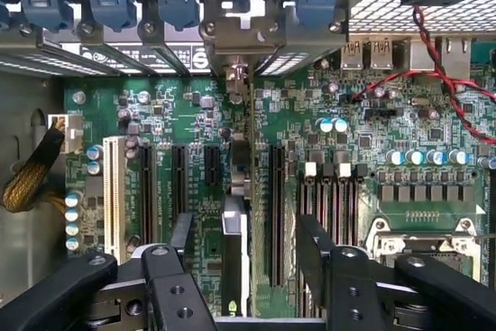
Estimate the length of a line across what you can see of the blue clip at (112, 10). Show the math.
Physical span ≈ 1.3 cm
Edge pixels: (92, 13), (135, 8)
Span in the image = √((135 - 92)² + (13 - 8)²) = 43 px
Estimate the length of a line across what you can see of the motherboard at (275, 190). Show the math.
Physical span ≈ 27.1 cm
Edge pixels: (67, 192), (488, 189)
Span in the image = √((488 - 67)² + (192 - 189)²) = 421 px
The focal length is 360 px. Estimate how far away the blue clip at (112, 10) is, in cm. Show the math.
Distance from the camera = focal length · physical span / span in the image = 360 · 1.3 / 43 = 10.9 cm
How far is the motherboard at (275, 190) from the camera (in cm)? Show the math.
Distance from the camera = focal length · physical span / span in the image = 360 · 27.1 / 421 = 23.2 cm
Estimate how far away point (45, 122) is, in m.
0.218
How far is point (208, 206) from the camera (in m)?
0.227
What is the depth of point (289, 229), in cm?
22.8
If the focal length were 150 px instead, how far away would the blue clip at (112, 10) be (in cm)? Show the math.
Distance from the camera = focal length · physical span / span in the image = 150 · 1.3 / 43 = 4.5 cm
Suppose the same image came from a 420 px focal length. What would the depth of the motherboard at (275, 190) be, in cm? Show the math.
Distance from the camera = focal length · physical span / span in the image = 420 · 27.1 / 421 = 27.0 cm
